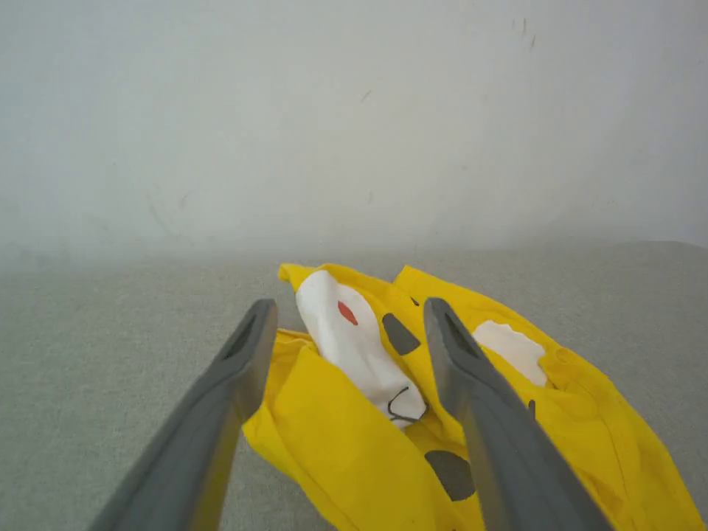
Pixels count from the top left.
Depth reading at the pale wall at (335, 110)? About 38.1 cm from the camera.
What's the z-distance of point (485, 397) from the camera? Estimated at 7.2 cm.
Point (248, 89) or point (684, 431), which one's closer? point (684, 431)
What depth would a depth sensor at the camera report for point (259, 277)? Estimated at 34.3 cm.
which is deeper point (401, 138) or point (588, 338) I think point (401, 138).
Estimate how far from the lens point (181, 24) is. Point (181, 24) sits about 30.6 cm away.
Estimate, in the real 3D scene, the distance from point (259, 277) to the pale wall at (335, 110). It's about 19.1 cm.
